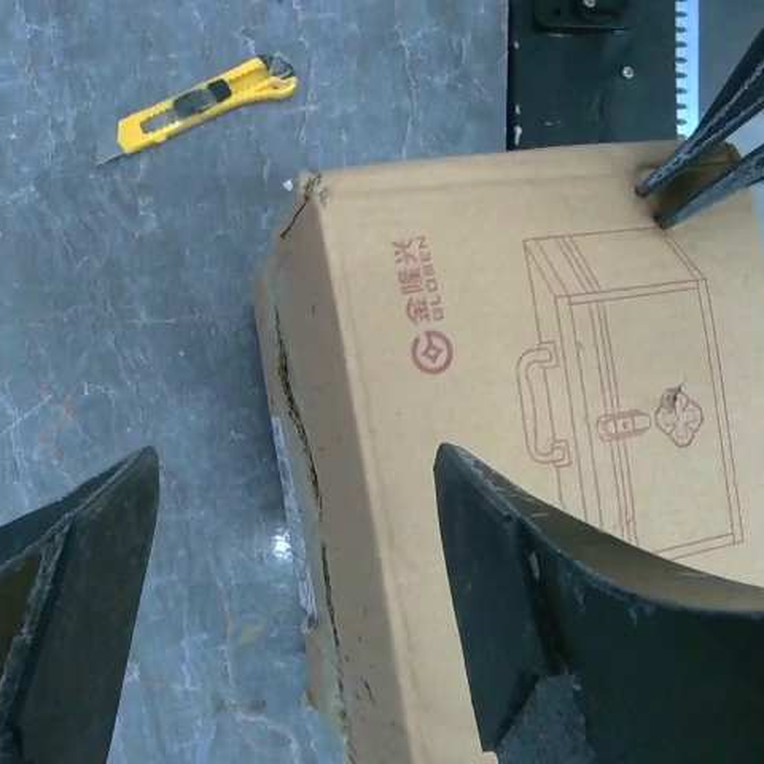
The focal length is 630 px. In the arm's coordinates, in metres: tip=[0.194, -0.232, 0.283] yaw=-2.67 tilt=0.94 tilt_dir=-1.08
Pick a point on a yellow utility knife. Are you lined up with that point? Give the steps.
Yellow utility knife: pixel (266, 78)
Going straight down, the gripper lands at: (305, 446)
Gap right in the image ~ -0.029 m
Gap up in the image ~ 0.245 m
Image right, in the arm's axes = (cos(yaw), sin(yaw)) = (cos(-2.67), sin(-2.67)) = (-0.891, -0.454)
Image up, in the arm's axes = (-sin(yaw), cos(yaw)) = (0.454, -0.891)
Move = gap right * image right + gap up * image up = -0.029 * (-0.891, -0.454) + 0.245 * (0.454, -0.891) = (0.137, -0.205) m
New position = tip + move = (0.194, -0.232) + (0.137, -0.205) = (0.331, -0.437) m
Distance to move = sqrt(0.137**2 + (-0.205)**2) = 0.247 m
Lined up (within 0.02 m)? 0.247 >= 0.02, so no
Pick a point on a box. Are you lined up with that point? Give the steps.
Box: pixel (500, 306)
Going straight down, the gripper lands at: (305, 446)
Gap right in the image ~ 0.072 m
Gap up in the image ~ 0.050 m
Image right, in the arm's axes = (cos(yaw), sin(yaw)) = (cos(-2.67), sin(-2.67)) = (-0.891, -0.454)
Image up, in the arm's axes = (-sin(yaw), cos(yaw)) = (0.454, -0.891)
Move = gap right * image right + gap up * image up = 0.072 * (-0.891, -0.454) + 0.050 * (0.454, -0.891) = (-0.041, -0.077) m
New position = tip + move = (0.194, -0.232) + (-0.041, -0.077) = (0.153, -0.309) m
Distance to move = sqrt((-0.041)**2 + (-0.077)**2) = 0.087 m
Lined up (within 0.02 m)? 0.087 >= 0.02, so no
